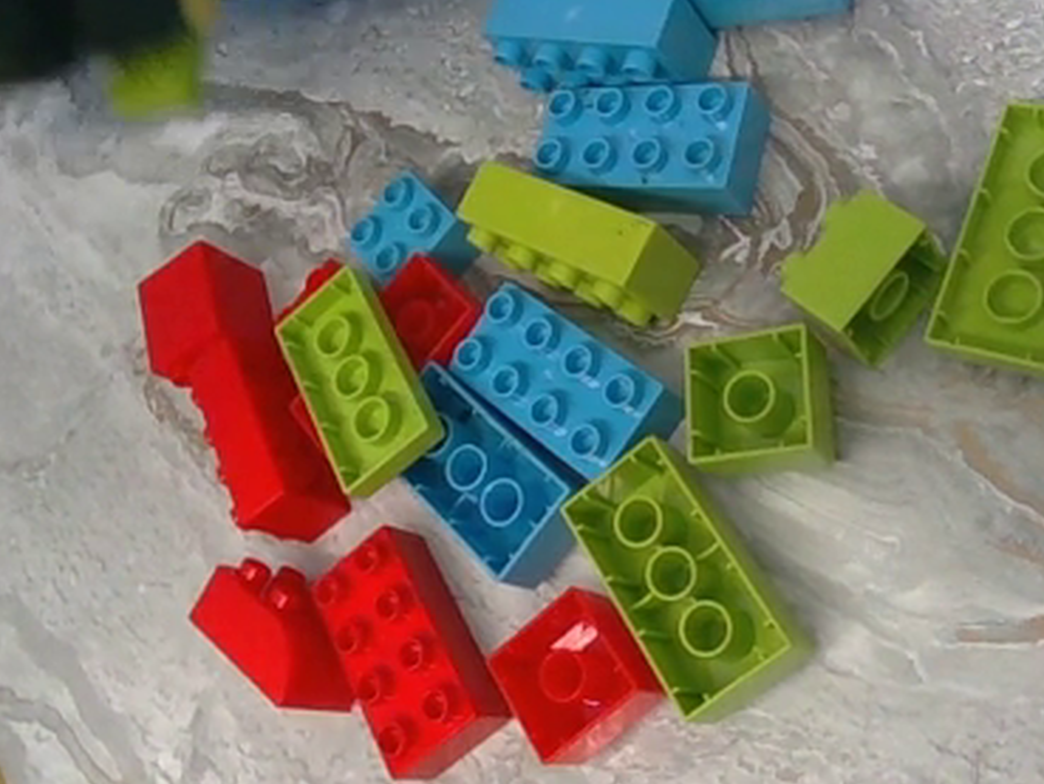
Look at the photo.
Is the red brick at pixel 581,677 less than 2 cm wide from edge to edge?
Answer:
No.
With respect to the red brick at pixel 581,677, what is the relative position of the long green brick at pixel 686,578 along the camera's left/right, up/down and forward/back axes? Answer in centimeters.
Answer:
2.6 cm to the right, 2.4 cm up, 0.2 cm forward.
